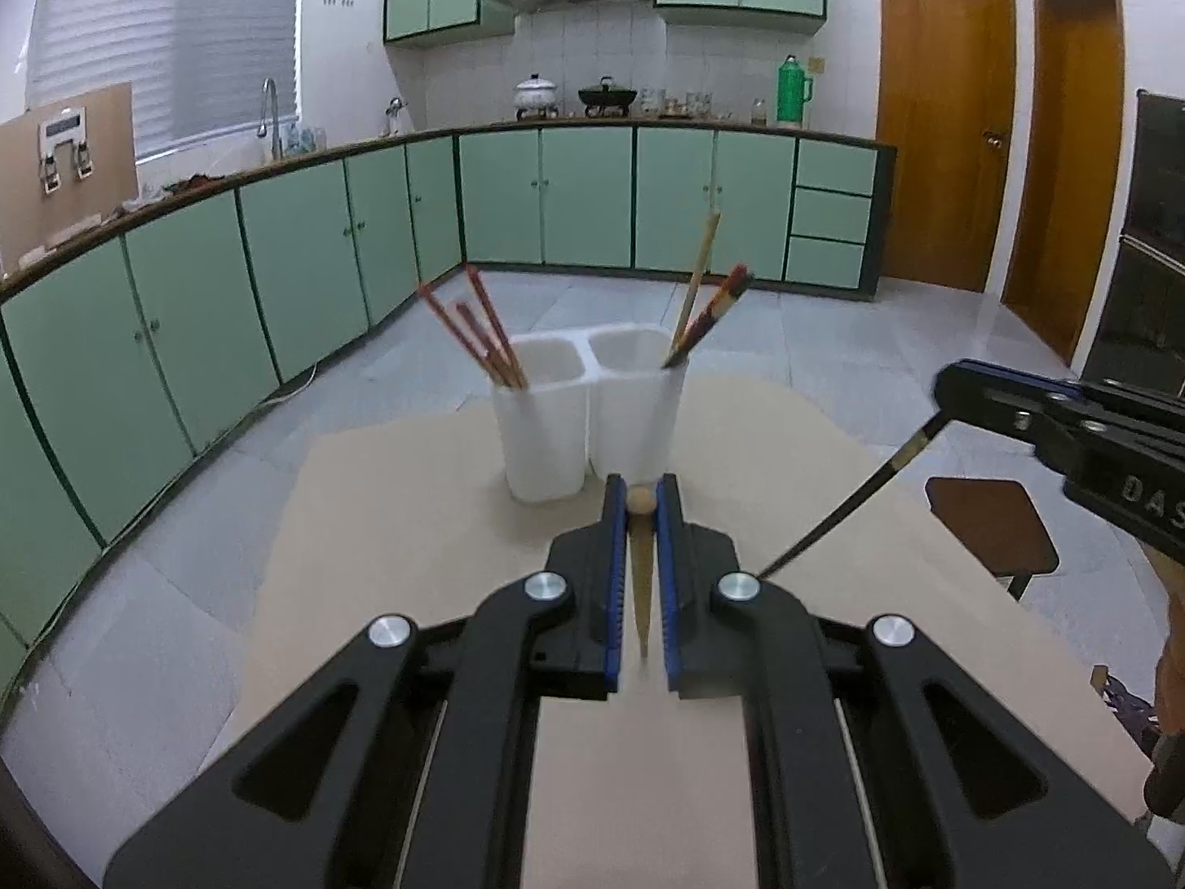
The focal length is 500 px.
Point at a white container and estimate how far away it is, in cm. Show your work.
Location: (634, 396)
Edge pixels: (589, 405), (678, 403)
Size in pixels = √((678 - 589)² + (405 - 403)²) = 89 px
Actual size ≈ 6.9 cm
Distance from the camera = focal length · actual size / size in pixels = 500 · 6.9 / 89 = 38.8 cm
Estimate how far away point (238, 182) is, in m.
1.04
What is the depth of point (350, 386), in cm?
147.6
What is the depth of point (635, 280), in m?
2.37
